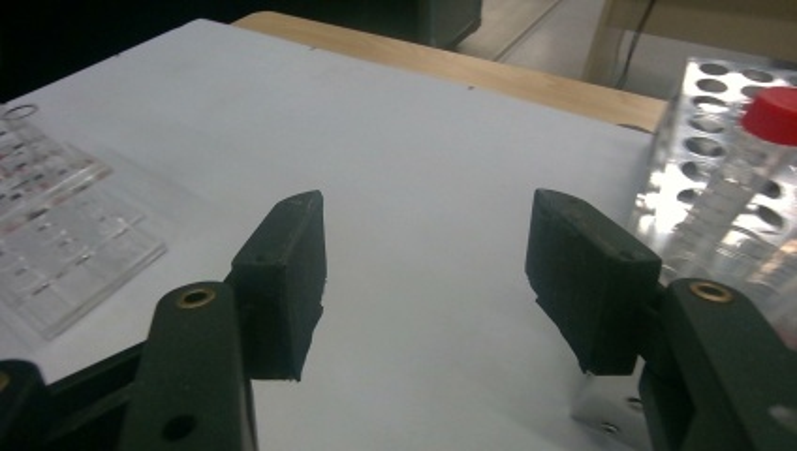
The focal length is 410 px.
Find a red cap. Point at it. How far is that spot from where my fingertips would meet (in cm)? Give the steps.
Where the fingertips would meet: pixel (430, 249), depth ≈ 11.2 cm
Red cap: pixel (771, 117), depth ≈ 12.7 cm
Ahead = object depth - fingertip depth = 12.7 - 11.2 = 1.5 cm
Right of the fingertips ≈ 10.8 cm
Down from the fingertips ≈ -4.0 cm
Distance = sqrt(ahead^2 + right^2 + down^2) = sqrt(1.5^2 + 10.8^2 + (-4.0)^2) = 11.6 cm
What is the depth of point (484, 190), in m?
0.300
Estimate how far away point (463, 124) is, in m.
0.358
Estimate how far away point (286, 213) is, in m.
0.092
